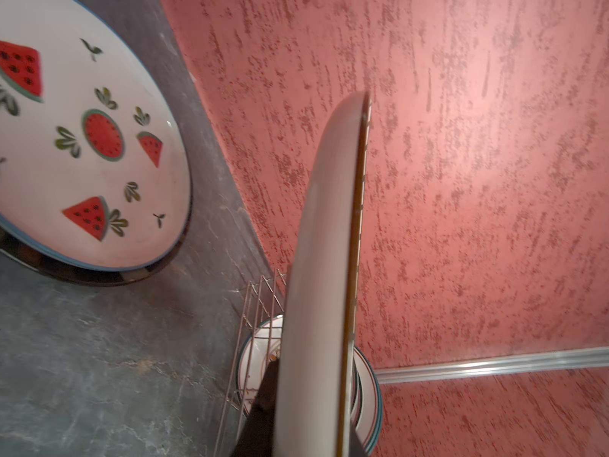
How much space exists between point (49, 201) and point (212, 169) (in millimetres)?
283

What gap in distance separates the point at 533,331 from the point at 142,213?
1028mm

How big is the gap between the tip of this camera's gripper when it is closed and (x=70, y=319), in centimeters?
19.5

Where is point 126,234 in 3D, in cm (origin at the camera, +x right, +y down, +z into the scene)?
(-15.8, 0.5, 22.4)

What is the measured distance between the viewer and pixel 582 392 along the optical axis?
0.769 metres

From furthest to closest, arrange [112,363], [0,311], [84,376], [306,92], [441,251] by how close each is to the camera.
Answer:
[441,251], [306,92], [112,363], [84,376], [0,311]

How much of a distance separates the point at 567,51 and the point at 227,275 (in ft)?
2.052

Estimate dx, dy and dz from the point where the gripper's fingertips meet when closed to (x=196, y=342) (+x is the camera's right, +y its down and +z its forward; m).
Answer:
(-0.133, 0.084, 0.226)

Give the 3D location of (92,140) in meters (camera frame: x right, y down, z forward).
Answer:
(-0.175, -0.068, 0.207)

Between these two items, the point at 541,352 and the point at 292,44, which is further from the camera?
the point at 541,352

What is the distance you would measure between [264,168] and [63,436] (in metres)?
0.448

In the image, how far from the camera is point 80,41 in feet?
0.679

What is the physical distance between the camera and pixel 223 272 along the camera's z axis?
0.413 meters

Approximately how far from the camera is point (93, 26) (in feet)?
0.710

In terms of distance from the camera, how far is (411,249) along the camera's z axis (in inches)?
24.47

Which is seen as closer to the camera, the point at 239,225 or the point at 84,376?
the point at 84,376

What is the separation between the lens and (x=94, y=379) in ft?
0.643

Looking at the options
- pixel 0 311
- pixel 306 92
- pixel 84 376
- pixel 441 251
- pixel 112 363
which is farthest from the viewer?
pixel 441 251

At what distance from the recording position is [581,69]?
41.5 centimetres

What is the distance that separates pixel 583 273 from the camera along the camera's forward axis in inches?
25.00

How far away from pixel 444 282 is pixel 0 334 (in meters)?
0.758

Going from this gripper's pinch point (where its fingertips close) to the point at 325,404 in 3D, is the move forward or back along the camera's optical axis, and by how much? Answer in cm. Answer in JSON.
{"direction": "back", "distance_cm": 4.4}

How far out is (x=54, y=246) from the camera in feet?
0.525

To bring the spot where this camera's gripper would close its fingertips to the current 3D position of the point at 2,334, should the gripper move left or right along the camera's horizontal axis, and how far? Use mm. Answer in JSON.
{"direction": "left", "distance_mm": 179}

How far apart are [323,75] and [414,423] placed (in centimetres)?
94.3

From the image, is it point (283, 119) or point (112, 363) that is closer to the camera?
point (112, 363)

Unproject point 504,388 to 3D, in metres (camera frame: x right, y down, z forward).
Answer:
(0.624, 0.467, 0.821)
